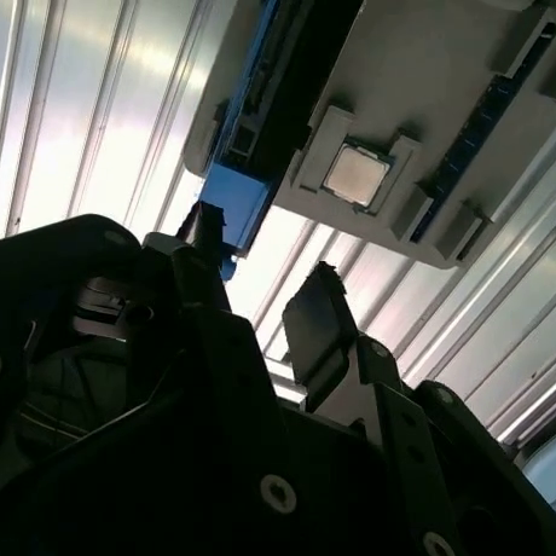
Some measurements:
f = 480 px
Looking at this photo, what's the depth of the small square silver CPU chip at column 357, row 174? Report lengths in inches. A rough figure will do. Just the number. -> 12
